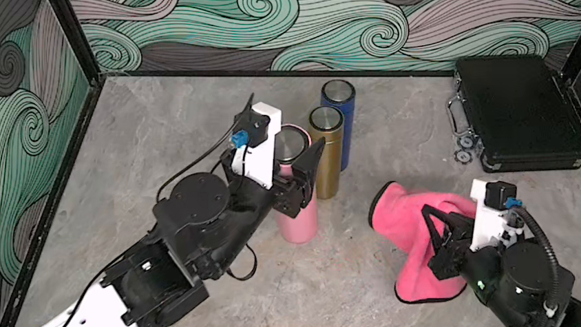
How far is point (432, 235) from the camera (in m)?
0.706
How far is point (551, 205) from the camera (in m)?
0.999
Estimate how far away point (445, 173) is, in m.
1.067
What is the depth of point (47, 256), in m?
0.934
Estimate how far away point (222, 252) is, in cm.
52.6
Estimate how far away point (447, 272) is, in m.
0.656
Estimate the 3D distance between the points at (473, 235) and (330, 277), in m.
0.352
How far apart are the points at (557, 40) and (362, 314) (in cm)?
80.5
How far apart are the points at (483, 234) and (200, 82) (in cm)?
79.3
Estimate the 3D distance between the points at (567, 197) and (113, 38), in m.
1.072
